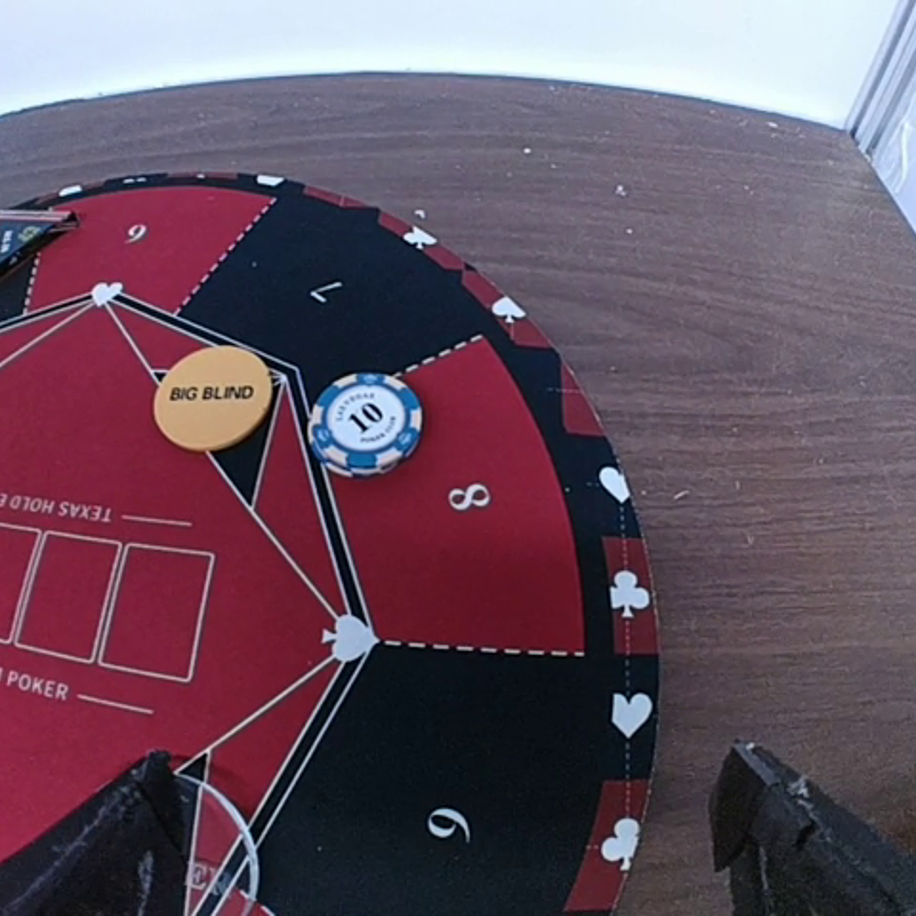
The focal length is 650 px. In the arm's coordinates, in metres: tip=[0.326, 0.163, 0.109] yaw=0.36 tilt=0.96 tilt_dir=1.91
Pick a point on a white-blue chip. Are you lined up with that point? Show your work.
White-blue chip: pixel (365, 424)
Going straight down, the gripper lands at: (447, 805)
Gap right in the picture ≈ -0.028 m
Gap up in the picture ≈ 0.127 m
Picture right, in the arm's axes = (cos(yaw), sin(yaw)) = (cos(0.36), sin(0.36)) = (0.936, 0.352)
Picture up, in the arm's axes = (-sin(yaw), cos(yaw)) = (-0.352, 0.936)
Move = gap right × picture right + gap up × picture up = -0.028 × (0.936, 0.352) + 0.127 × (-0.352, 0.936) = (-0.071, 0.109) m
Goal = tip + move = (0.326, 0.163) + (-0.071, 0.109) = (0.255, 0.272) m
Length of the move = √((-0.071)² + 0.109²) = 0.130 m
Lined up (within 0.02 m)? 0.130 ≥ 0.02, so no
